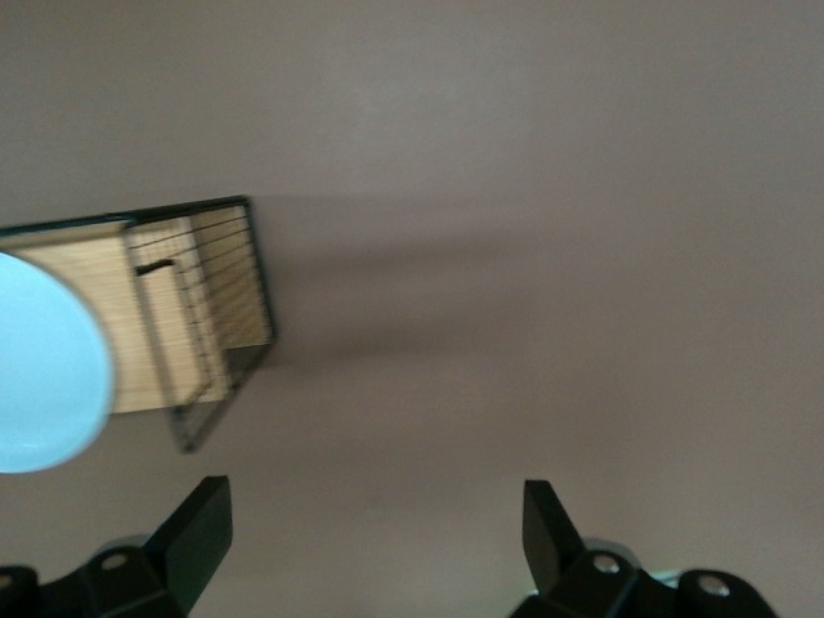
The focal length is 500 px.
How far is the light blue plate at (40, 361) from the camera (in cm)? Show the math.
Physical size ≈ 14.5 cm
Opposite edges: (57, 280), (57, 464)
Size in the image = 464 − 280 = 184 px
Distance = focal length × physical size / size in the image = 500 × 14.5 / 184 = 39.4 cm
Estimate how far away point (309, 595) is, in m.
0.661
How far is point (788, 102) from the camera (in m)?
0.503
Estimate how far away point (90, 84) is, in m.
0.485
